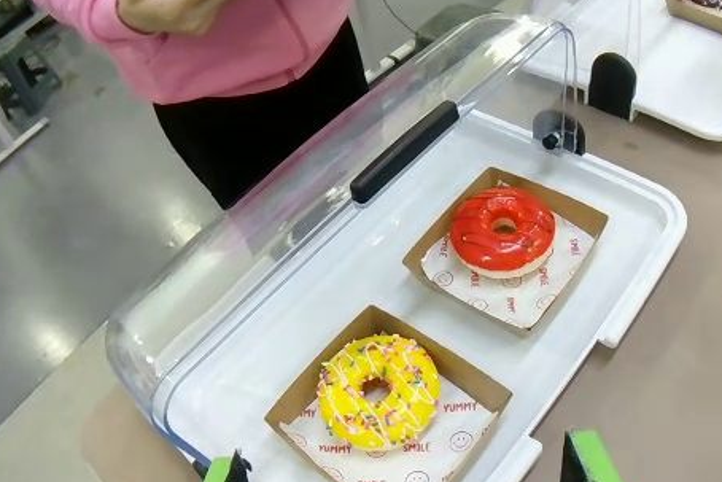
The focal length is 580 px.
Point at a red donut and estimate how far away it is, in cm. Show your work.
Pixel: (504, 228)
Edge pixels: (450, 233), (555, 233)
Apparent span = 555 − 450 = 105 px
Actual span ≈ 9.2 cm
Distance = focal length × actual span / apparent span = 580 × 9.2 / 105 = 50.8 cm
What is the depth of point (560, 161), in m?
0.554
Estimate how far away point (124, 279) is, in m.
1.861
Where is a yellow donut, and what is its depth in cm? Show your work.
Pixel: (392, 422)
Edge pixels: (321, 407), (438, 378)
Apparent span = √((438 − 321)² + (407 − 378)²) = 121 px
Actual span ≈ 9.1 cm
Distance = focal length × actual span / apparent span = 580 × 9.1 / 121 = 43.6 cm
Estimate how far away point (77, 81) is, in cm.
288.3
